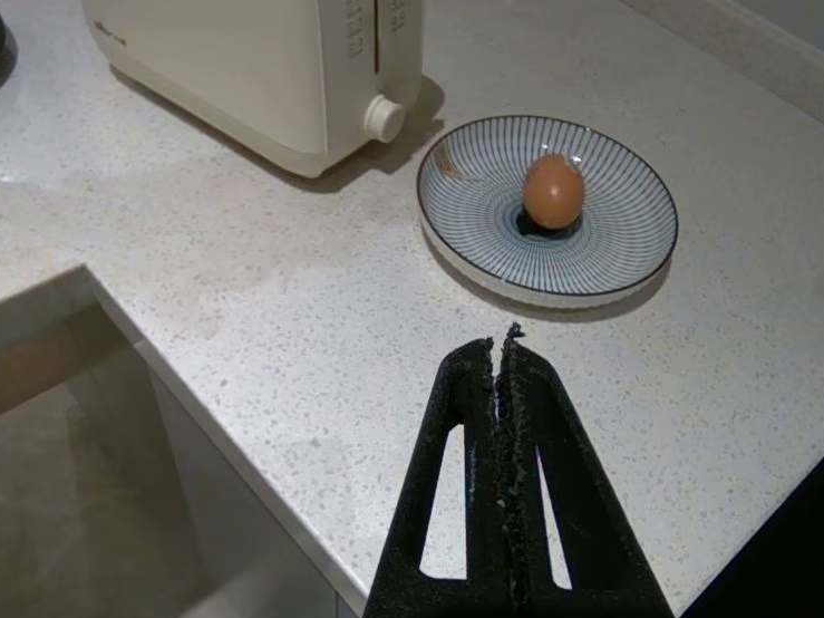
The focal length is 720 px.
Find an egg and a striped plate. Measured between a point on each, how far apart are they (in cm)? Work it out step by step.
Egg: at (552, 193), depth ~ 47.9 cm
Striped plate: at (572, 269), depth ~ 48.8 cm
Difference in the image plane ~ 5.1 cm
Depth difference = 48.8 - 47.9 = 0.9 cm
Straight-line distance = sqrt(difference in the image plane**2 + depth difference**2) = sqrt(5.1**2 + 0.9**2) = 5.2 cm
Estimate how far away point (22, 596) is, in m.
1.159
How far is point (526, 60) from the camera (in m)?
0.645
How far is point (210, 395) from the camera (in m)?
0.411
